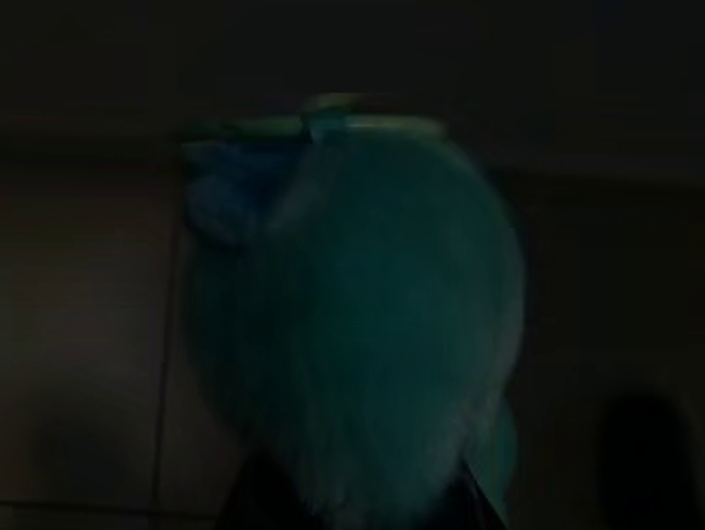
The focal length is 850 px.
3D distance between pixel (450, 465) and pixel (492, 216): 2.8 cm
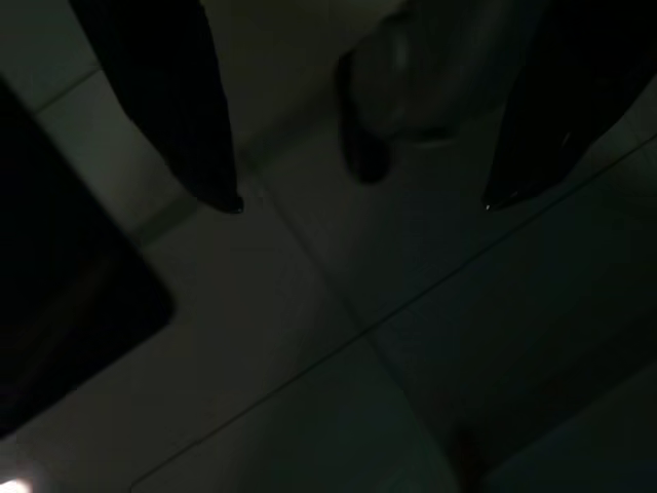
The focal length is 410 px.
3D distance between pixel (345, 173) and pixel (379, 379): 36.2 cm
